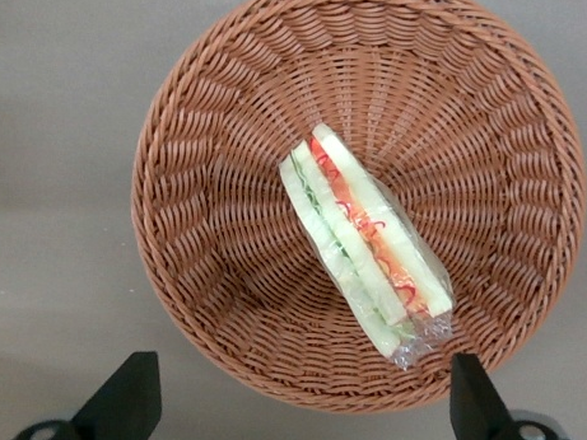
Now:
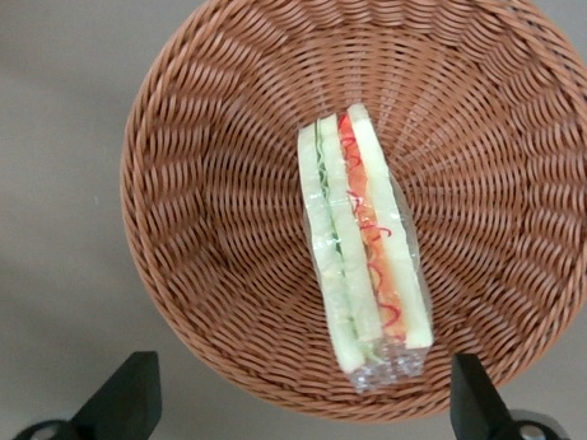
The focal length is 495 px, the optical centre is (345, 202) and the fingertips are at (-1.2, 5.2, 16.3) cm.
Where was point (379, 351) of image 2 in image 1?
[408, 328]
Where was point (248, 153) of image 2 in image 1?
[245, 189]
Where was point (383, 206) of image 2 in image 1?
[371, 203]
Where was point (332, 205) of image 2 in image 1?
[328, 218]
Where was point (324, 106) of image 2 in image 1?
[292, 137]
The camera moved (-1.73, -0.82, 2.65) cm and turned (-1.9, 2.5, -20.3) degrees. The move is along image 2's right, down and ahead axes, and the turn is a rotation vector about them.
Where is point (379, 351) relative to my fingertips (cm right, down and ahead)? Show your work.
Same point in image 1: (408, 328)
Lens distortion: small
With the camera's turn undone = (408, 328) rotated by (1.9, -2.5, 20.3) degrees = (342, 321)
Shift in x = 342 - 379 = -37 px
Pixels from centre = 342 - 345 = -3 px
Depth = (focal length × move right - pixels from centre × move ahead) / shift = (495 × (-1.73) - (-3) × 2.65) / (-37) = (-856.35 - (-7.95)) / (-37) = -848.4 / (-37) = 22.9 cm
Right of the camera = (x - centre x) × depth / focal length = (379 - 345) × 22.9 / 495 = 1.6 cm
Down from the camera = (y - centre y) × depth / focal length = (351 - 202) × 22.9 / 495 = 6.9 cm
From the fingertips = (right, down, depth) - fingertips = (1.6, 6.9, 22.9) - (-1.2, 5.2, 16.3) = (2.8, 1.7, 6.6) cm
Would closing now pinch that exact spot? no
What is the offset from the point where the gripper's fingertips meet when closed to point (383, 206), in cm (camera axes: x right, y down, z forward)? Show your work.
Same point in image 1: (371, 203)
Lens distortion: small
With the camera's turn undone = (371, 203) rotated by (1.9, -2.5, 20.3) degrees = (351, 192)
Shift in x = 351 - 383 = -32 px
Pixels from centre = 351 - 345 = 6 px
Depth = (focal length × move right - pixels from centre × move ahead) / shift = (495 × (-1.73) - 6 × 2.65) / (-32) = (-856.35 - 15.9) / (-32) = -872.25 / (-32) = 27.3 cm
Right of the camera = (x - centre x) × depth / focal length = (383 - 345) × 27.3 / 495 = 2.1 cm
Down from the camera = (y - centre y) × depth / focal length = (206 - 202) × 27.3 / 495 = 0.2 cm
From the fingertips = (right, down, depth) - fingertips = (2.1, 0.2, 27.3) - (-1.2, 5.2, 16.3) = (3.3, -5.0, 11.0) cm
Would closing now pinch that exact spot? no
